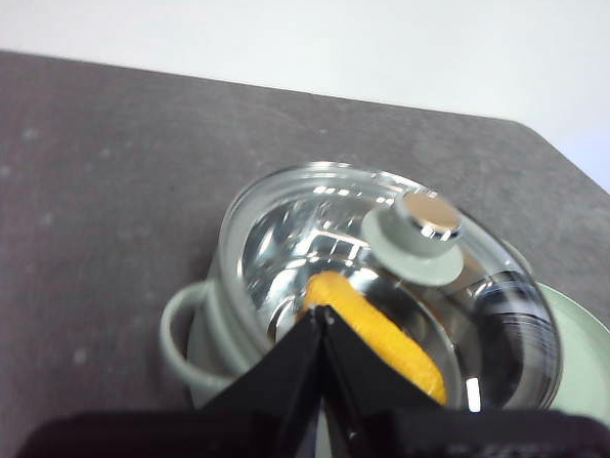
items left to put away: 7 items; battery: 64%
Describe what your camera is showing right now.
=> A toy-like pot with a clear lid and a yellow, elongated item inside sits on a dark surface next to a pale green round object, with my dark gripper in the foreground.
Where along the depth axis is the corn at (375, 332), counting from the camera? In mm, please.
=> 341 millimetres.
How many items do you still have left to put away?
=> I have 7 items left to put away.
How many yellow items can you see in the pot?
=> I can see one yellow item in the pot.
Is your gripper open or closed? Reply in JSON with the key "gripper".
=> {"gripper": "closed"}
